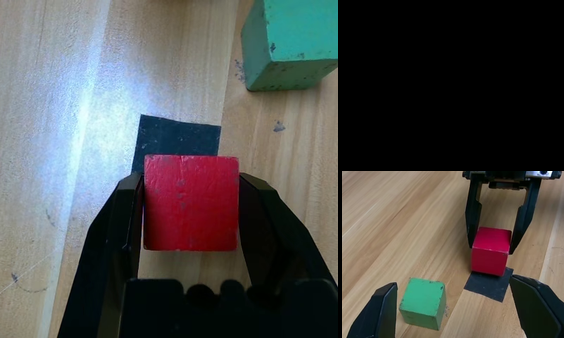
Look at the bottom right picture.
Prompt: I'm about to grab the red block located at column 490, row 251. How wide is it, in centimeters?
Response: Somewhere near 4 centimeters.

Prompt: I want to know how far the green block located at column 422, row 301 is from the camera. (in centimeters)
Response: 21 centimeters.

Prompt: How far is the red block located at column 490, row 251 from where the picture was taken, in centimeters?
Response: About 23 centimeters.

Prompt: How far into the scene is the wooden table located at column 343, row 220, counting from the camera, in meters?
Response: 0.36 meters from the camera.

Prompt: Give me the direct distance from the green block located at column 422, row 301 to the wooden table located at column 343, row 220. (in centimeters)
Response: It comes to 25 centimeters.

